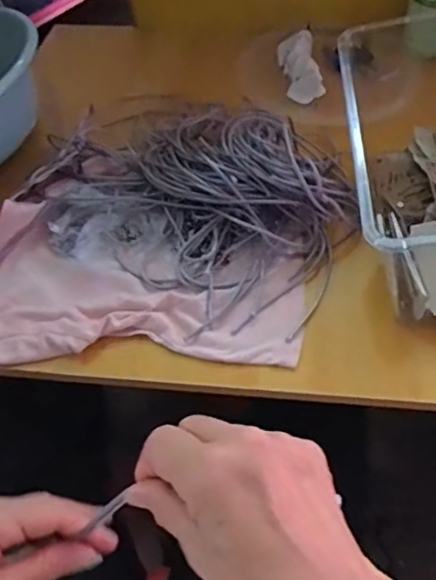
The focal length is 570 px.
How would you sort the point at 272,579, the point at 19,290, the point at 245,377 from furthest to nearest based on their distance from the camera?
1. the point at 19,290
2. the point at 245,377
3. the point at 272,579

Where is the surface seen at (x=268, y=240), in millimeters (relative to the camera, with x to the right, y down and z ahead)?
(51, -51, 578)

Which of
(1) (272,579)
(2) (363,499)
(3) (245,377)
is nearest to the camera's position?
(1) (272,579)

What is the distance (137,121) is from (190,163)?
0.161m

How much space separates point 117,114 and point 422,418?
642 mm

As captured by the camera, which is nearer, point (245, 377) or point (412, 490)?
point (245, 377)

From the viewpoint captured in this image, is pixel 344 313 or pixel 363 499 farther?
pixel 363 499

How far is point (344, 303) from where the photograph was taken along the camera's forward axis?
539 mm

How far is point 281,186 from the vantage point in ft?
1.809

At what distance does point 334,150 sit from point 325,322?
21.4 cm

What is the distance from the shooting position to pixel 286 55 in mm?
751

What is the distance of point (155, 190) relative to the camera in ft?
2.009

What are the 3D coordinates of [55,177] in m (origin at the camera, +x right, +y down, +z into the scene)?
(-0.172, -0.120, 0.624)

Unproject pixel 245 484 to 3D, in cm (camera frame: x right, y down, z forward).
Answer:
(1.1, 8.1, 24.0)

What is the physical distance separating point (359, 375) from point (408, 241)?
14.7 centimetres

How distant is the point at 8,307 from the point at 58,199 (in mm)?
123

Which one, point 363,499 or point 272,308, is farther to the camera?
point 363,499

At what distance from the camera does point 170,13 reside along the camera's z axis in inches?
32.09

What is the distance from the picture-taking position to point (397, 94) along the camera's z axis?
70.1cm

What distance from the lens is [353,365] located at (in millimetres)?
497

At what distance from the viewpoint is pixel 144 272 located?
570 millimetres

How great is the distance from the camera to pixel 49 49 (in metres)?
0.760

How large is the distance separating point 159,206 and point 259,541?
426 millimetres
